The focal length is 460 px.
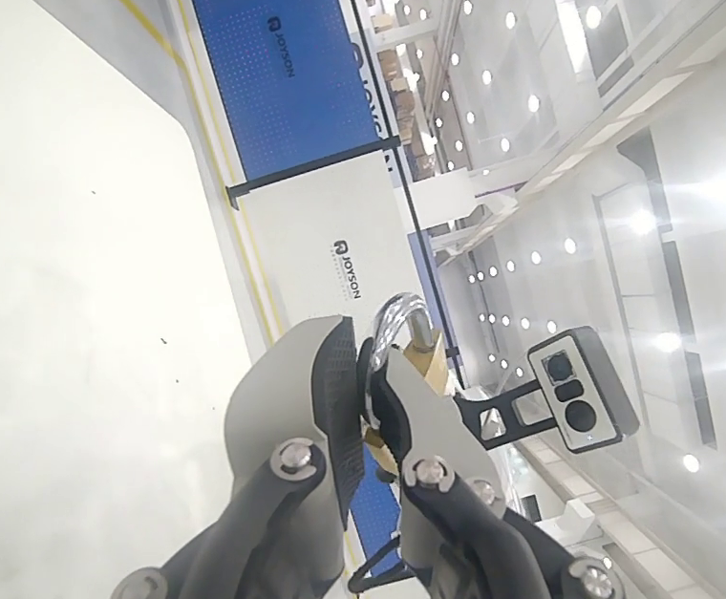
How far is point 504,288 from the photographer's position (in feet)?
24.177

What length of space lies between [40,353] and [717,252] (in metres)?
4.409

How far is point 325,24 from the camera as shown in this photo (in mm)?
3280

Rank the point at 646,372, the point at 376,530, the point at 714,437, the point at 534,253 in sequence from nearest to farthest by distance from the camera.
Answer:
the point at 376,530
the point at 714,437
the point at 646,372
the point at 534,253

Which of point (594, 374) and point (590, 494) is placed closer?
point (594, 374)

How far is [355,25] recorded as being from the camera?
3.271m

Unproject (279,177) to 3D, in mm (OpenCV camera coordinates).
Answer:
(-572, -833, 3308)

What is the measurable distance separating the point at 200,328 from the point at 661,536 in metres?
6.035

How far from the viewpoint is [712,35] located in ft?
9.716

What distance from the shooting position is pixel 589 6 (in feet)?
14.325

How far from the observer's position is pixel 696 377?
392.5 centimetres

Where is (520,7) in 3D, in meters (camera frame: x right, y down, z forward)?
(1.744, -3.234, 5.335)

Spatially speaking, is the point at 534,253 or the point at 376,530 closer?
the point at 376,530

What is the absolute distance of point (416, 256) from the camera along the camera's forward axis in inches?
128.68

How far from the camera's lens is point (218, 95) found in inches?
131.90

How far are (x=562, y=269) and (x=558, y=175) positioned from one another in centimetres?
117.0

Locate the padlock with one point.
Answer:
(429, 358)

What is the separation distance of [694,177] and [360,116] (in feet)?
8.835
